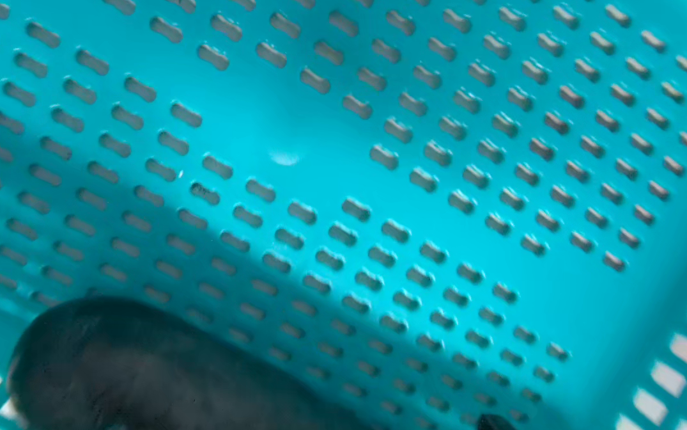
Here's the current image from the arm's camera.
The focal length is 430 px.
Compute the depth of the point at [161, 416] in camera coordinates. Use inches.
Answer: about 4.9 inches
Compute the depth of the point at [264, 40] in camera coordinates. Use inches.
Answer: about 5.0 inches
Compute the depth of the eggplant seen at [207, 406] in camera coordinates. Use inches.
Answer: about 5.1 inches
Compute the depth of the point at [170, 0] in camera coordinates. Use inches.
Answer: about 4.8 inches
